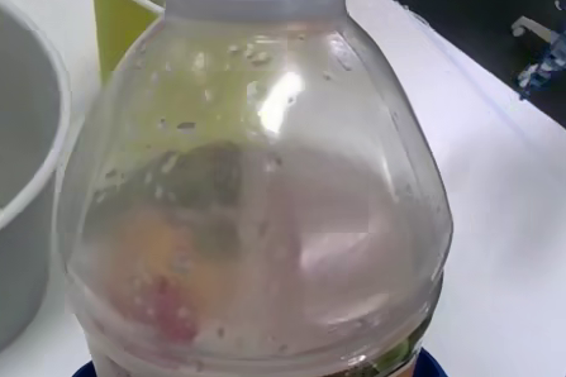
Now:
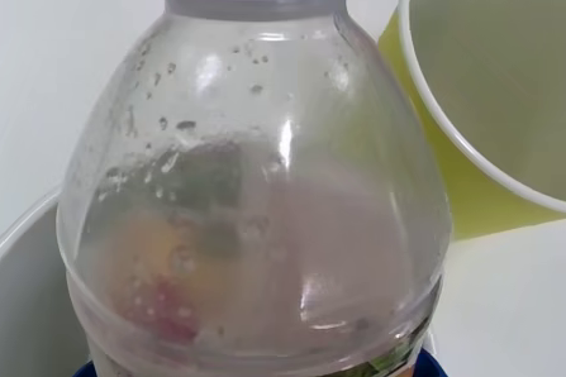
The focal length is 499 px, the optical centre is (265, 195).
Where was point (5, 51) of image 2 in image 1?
out of view
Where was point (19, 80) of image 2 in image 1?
out of view
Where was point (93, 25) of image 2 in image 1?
out of view
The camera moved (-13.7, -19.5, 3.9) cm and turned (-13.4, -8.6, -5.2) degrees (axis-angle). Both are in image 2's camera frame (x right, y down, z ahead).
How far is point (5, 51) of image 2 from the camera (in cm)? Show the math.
Same point in image 1: out of view, so can't triangulate
Depth by eye: about 43.7 cm
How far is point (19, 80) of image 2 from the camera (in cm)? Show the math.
Same point in image 1: out of view, so can't triangulate
Depth by eye: about 43.1 cm
